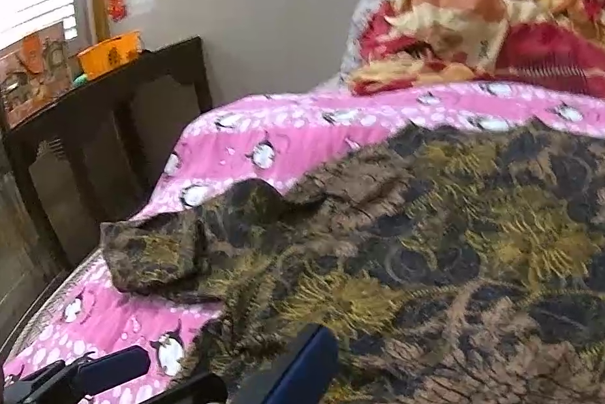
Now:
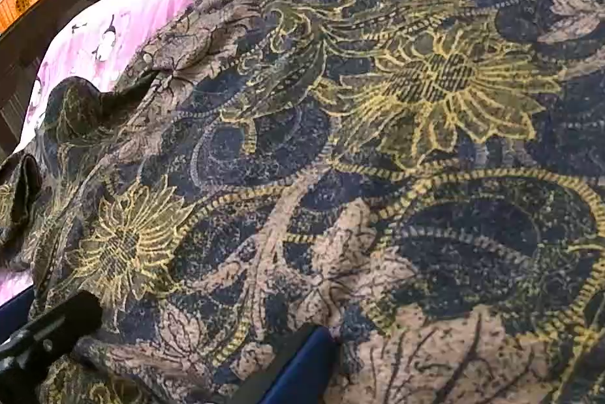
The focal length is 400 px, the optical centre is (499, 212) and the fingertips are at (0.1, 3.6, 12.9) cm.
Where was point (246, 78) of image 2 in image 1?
[415, 221]
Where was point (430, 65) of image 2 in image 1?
[534, 233]
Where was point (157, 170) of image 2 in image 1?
[355, 266]
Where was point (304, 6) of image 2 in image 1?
[449, 180]
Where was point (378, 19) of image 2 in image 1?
[499, 199]
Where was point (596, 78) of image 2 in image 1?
out of view
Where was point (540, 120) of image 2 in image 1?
[590, 267]
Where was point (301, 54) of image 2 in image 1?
[453, 214]
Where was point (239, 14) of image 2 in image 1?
[401, 174]
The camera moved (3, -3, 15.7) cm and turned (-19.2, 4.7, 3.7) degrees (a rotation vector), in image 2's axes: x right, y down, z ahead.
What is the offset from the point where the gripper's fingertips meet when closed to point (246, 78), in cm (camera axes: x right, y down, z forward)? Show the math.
In image 1: (415, 221)
Lens distortion: too large to triangulate
Depth by eye: about 17.4 cm
Right of the camera: about -13.5 cm
Down from the camera: about -7.2 cm
From the fingertips = (right, down, depth) - fingertips = (-13.5, -7.2, 17.4) - (0.1, 3.6, 12.9) = (-13.6, -10.8, 4.5) cm
Between the fingers? no
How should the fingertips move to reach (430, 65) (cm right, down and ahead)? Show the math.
In image 1: (534, 233)
Lens distortion: too large to triangulate
Depth by eye: about 16.3 cm
Right of the camera: about -3.0 cm
Down from the camera: about -6.4 cm
From the fingertips = (right, down, depth) - fingertips = (-3.0, -6.4, 16.3) - (0.1, 3.6, 12.9) = (-3.1, -10.0, 3.4) cm
Between the fingers? no
